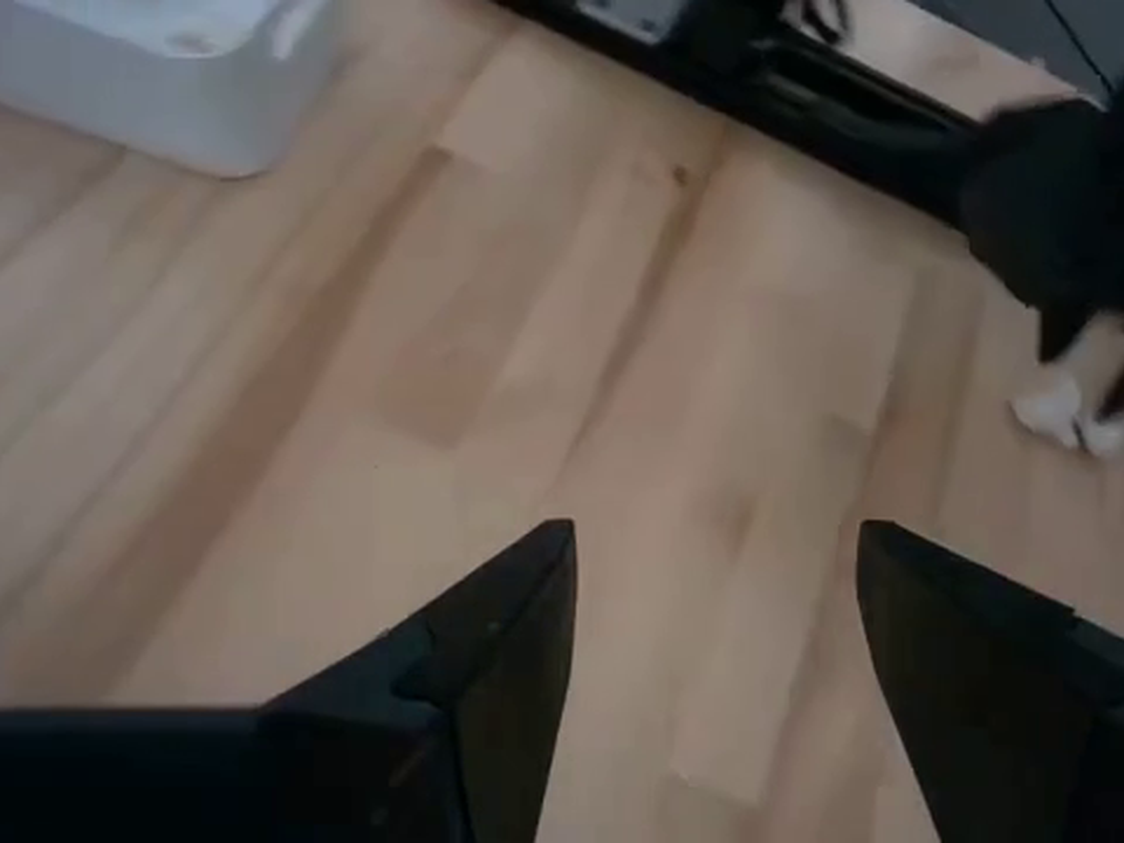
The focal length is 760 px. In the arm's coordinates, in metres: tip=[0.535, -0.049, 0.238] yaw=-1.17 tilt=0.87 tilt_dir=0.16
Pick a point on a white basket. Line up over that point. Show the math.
White basket: at (186, 78)
Where the gripper would land: (535, 733)
Error right in the image ~ -0.167 m
Error up in the image ~ 0.233 m
Image right, in the arm's axes = (cos(yaw), sin(yaw)) = (cos(-1.17), sin(-1.17)) = (0.390, -0.921)
Image up, in the arm's axes = (-sin(yaw), cos(yaw)) = (0.921, 0.390)
Move = error right * image right + error up * image up = -0.167 * (0.390, -0.921) + 0.233 * (0.921, 0.390) = (0.149, 0.245) m
Goal = tip + move = (0.535, -0.049) + (0.149, 0.245) = (0.684, 0.196) m
Distance to move = sqrt(0.149**2 + 0.245**2) = 0.287 m
Lined up to begin with (within 0.02 m)? 0.287 >= 0.02, so no
